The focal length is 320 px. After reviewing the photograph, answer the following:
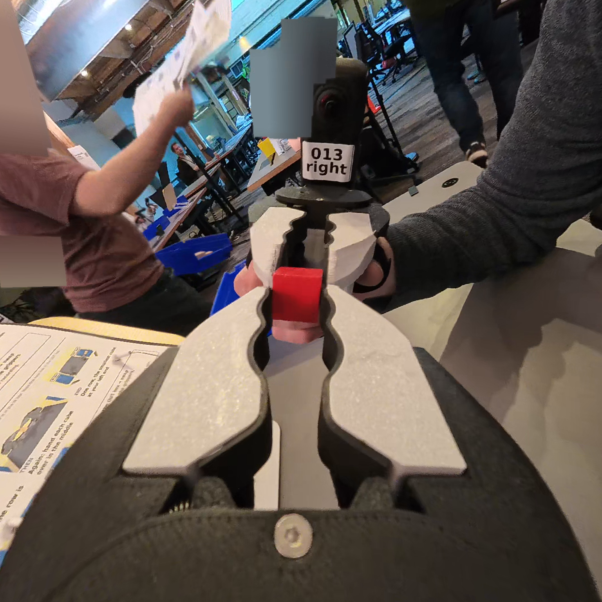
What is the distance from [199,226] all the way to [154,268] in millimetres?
3627

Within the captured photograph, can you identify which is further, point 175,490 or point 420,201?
point 420,201

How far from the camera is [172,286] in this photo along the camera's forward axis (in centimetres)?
100.7

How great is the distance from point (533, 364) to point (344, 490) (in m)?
0.25

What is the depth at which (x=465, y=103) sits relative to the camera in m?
2.01

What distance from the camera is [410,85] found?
4429 mm

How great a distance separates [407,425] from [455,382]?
0.02m

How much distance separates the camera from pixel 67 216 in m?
0.71

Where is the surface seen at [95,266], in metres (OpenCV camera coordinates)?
(-0.524, -0.085, 0.800)

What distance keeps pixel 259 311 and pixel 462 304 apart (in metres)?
0.43

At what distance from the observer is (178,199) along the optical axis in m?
3.92

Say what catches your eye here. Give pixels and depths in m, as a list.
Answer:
- maroon shirt [91,233]: 0.787 m
- grey table [555,367]: 0.329 m

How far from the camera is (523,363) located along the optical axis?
1.147 ft

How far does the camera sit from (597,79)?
271 millimetres

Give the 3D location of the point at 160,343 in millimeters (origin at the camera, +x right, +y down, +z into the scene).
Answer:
(-198, 62, 438)

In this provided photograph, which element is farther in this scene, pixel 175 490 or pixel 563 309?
pixel 563 309

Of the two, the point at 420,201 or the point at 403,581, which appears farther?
the point at 420,201

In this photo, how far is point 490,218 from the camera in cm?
37.9
